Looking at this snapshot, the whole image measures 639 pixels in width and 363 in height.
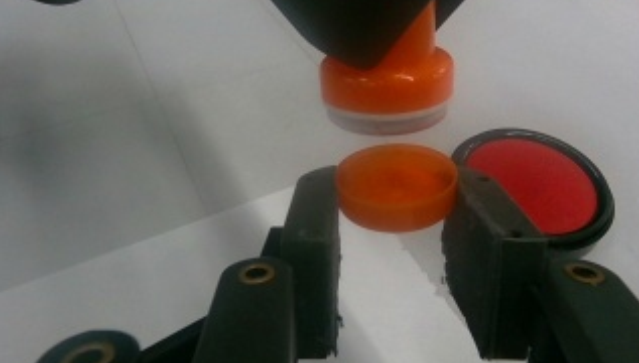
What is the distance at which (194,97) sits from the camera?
24.2cm

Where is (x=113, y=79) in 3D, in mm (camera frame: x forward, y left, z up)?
(255, 115, 57)

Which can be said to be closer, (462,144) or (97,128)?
(462,144)

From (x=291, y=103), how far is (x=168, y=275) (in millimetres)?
111

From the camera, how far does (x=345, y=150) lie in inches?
8.35

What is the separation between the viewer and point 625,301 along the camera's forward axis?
5.9cm

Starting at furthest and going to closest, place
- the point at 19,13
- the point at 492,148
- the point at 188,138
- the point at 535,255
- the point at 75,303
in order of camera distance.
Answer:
the point at 19,13, the point at 188,138, the point at 492,148, the point at 75,303, the point at 535,255

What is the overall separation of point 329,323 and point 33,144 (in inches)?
8.04

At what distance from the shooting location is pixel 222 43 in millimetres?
280

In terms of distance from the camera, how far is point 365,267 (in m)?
0.167

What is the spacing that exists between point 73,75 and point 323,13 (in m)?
0.236

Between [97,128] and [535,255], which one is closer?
[535,255]

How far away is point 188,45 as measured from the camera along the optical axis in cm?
27.9

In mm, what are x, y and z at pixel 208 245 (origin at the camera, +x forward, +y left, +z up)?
(176, 43, -25)

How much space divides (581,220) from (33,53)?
1.009 feet

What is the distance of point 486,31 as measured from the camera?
11.40 inches

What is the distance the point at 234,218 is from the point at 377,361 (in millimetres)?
81

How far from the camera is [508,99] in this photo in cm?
23.7

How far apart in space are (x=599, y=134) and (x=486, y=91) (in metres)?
0.063

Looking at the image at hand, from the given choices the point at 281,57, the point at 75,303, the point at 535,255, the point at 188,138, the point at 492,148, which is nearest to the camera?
the point at 535,255

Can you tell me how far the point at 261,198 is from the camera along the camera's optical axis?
0.631ft

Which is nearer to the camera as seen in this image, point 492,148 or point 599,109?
point 492,148

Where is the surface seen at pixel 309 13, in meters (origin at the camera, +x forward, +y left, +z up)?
(0.070, 0.001, 0.027)
